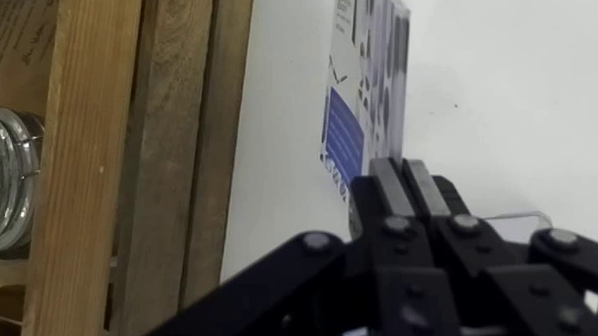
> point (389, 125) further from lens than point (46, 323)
No.
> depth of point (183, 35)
329 mm.
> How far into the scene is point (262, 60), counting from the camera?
376 mm.
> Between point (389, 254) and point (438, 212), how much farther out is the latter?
25 mm.
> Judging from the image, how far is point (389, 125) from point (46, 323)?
207 mm.
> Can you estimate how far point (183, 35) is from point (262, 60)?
65 mm.
